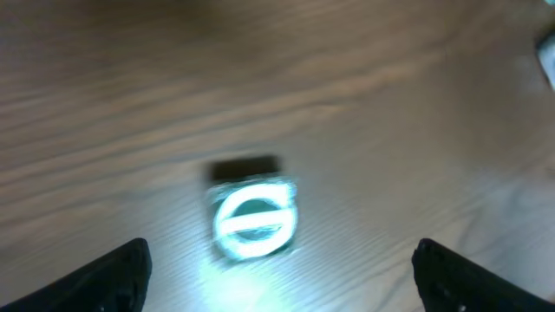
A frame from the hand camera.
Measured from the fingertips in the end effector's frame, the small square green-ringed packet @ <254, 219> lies 0.021 meters left, 0.081 meters down and 0.121 meters forward.
